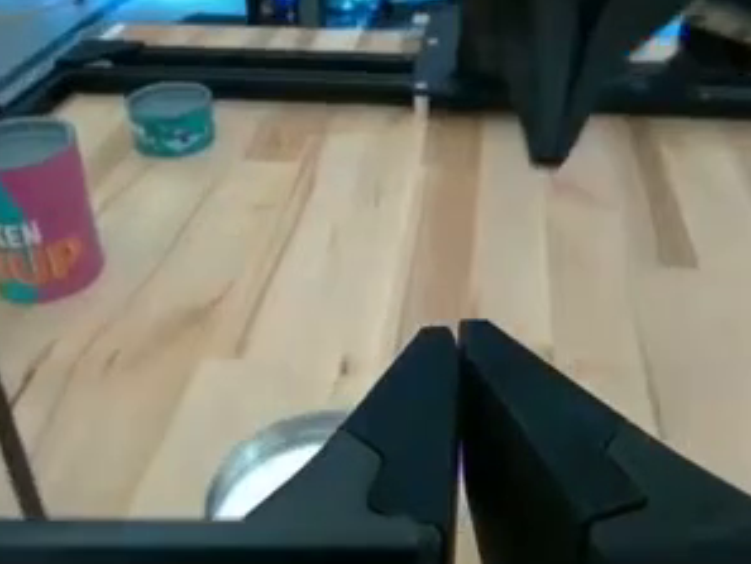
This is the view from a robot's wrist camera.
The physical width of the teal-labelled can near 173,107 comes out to 6.0 centimetres.
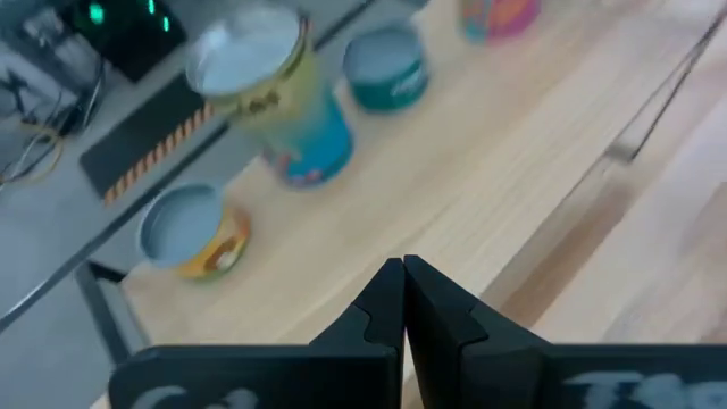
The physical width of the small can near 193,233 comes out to 6.4 centimetres.
